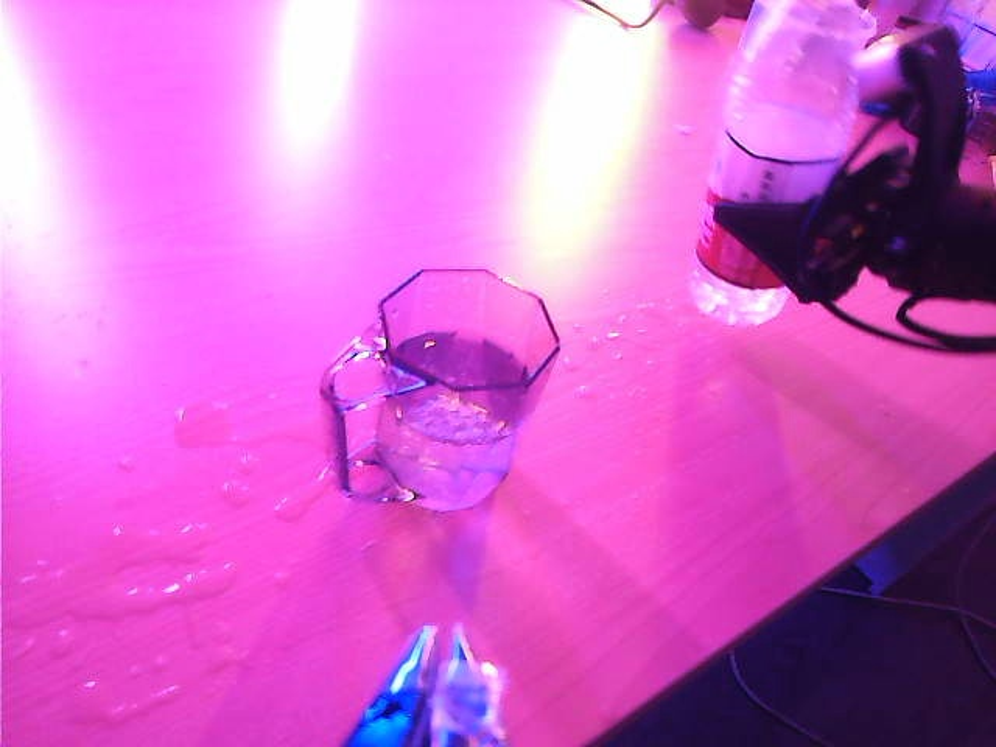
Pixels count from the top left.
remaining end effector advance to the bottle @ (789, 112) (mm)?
Looks like 346 millimeters.
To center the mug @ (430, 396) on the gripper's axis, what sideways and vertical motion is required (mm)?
It's 26 millimeters to the left and 71 millimeters down in the gripper's frame.
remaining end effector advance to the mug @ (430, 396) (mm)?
Looks like 188 millimeters.
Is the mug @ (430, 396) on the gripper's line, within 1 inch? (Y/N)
N
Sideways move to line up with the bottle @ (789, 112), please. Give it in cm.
Looks like 15.8 centimeters to the right.
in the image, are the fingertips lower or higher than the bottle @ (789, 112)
The fingertips are lower in the image.
